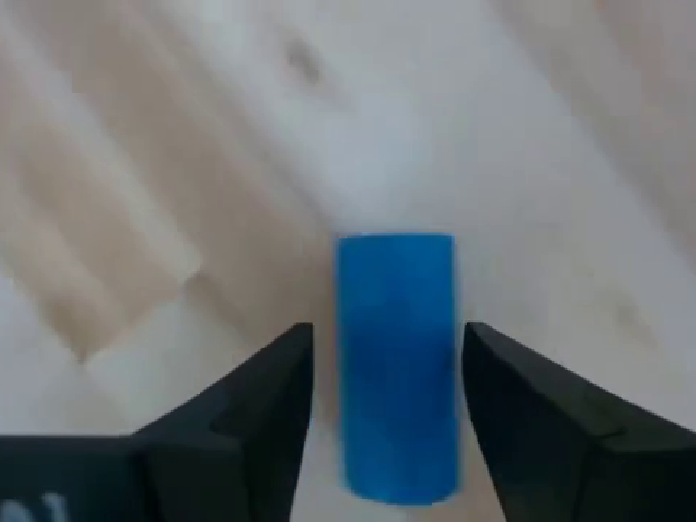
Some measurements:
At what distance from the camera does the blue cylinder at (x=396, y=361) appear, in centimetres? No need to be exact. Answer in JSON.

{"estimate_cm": 10}

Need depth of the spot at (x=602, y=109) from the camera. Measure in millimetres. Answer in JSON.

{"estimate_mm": 135}

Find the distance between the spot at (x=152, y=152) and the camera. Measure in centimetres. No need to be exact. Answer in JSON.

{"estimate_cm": 13}

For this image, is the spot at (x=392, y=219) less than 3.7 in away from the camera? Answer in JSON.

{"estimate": false}

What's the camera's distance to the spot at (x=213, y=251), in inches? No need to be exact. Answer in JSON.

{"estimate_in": 5}

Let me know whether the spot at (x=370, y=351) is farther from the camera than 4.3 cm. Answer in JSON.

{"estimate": true}

